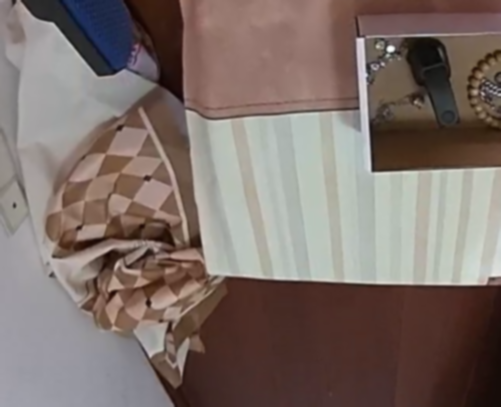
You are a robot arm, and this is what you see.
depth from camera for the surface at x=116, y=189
85 centimetres.
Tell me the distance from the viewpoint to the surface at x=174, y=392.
155 centimetres.
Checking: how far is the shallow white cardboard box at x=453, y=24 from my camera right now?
33 centimetres.
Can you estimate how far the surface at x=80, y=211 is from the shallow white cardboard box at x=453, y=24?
70 centimetres.
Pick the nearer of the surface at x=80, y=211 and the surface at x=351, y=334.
The surface at x=80, y=211.
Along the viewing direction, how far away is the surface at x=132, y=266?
88 centimetres.
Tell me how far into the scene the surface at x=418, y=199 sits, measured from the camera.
49 centimetres.
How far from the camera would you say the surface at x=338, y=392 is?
150 centimetres.
